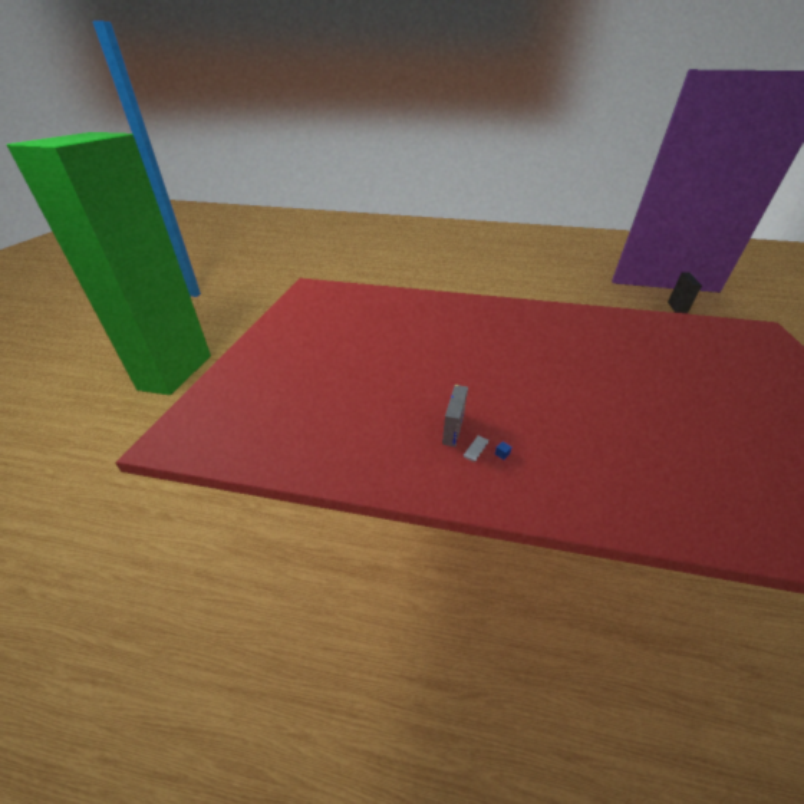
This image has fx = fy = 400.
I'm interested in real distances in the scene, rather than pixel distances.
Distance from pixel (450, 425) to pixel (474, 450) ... 3 in
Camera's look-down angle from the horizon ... 40°
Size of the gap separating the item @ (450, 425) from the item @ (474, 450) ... 1 in
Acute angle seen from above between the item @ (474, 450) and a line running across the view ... 56°
